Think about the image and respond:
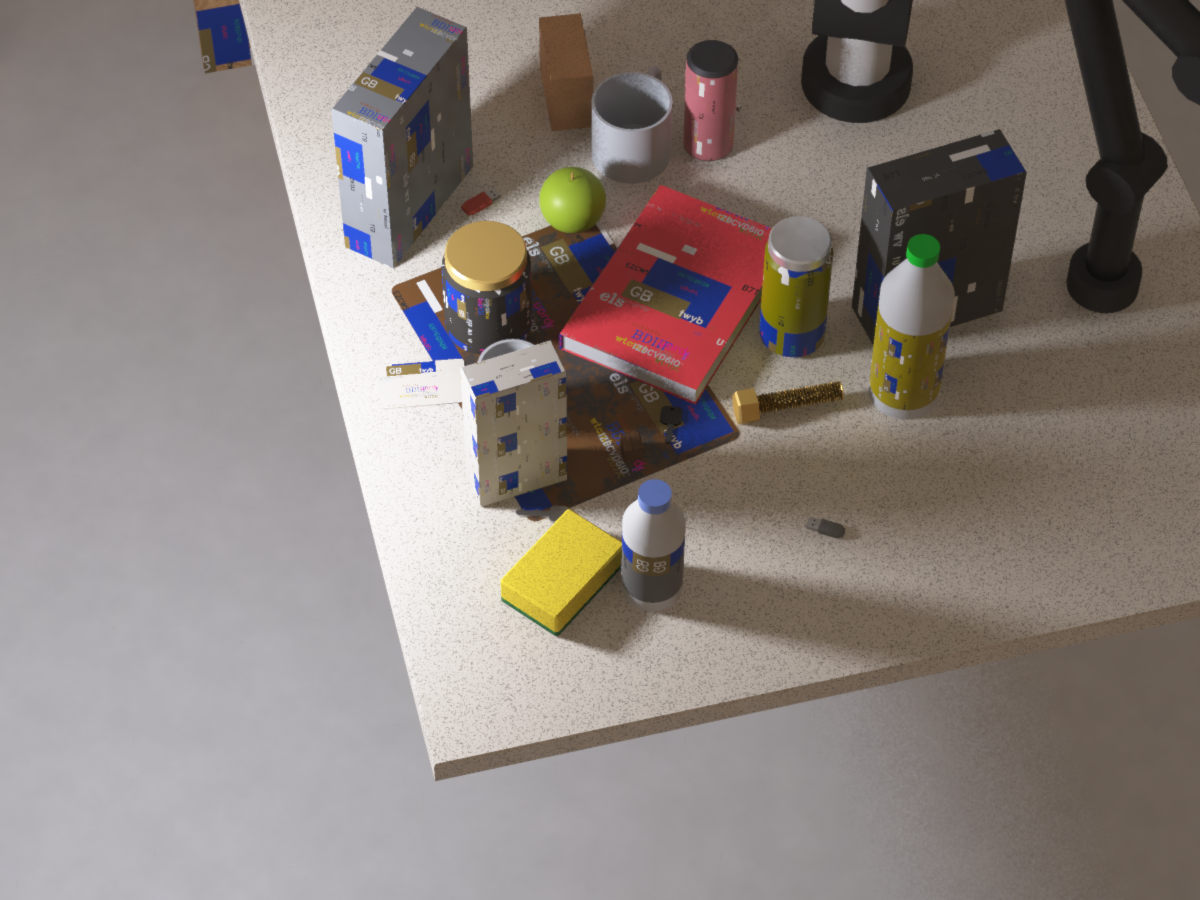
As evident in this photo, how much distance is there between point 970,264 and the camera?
2977 mm

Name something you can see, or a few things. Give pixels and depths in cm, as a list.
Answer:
- bolt (782, 400): 296.8 cm

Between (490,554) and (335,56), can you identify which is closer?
(490,554)

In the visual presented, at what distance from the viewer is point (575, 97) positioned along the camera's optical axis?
124.72 inches

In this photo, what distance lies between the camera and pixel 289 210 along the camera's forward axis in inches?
163.57

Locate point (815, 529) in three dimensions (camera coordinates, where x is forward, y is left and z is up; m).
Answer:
(2.898, -0.205, -0.076)

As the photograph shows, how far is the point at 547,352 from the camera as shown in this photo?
2.812 m

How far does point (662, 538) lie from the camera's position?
2.760m

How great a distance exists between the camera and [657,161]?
3150 mm

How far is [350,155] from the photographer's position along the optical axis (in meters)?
2.984

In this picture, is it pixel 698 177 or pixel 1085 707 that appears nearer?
pixel 698 177

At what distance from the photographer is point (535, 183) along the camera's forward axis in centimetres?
316.2

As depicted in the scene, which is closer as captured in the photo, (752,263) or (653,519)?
(653,519)

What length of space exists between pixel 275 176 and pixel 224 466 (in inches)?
19.49

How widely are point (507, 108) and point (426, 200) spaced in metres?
0.184

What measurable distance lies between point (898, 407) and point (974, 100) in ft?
1.432

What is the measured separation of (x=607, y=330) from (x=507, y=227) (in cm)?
14.5

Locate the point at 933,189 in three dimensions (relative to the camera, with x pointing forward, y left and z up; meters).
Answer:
(2.879, -0.315, 0.246)
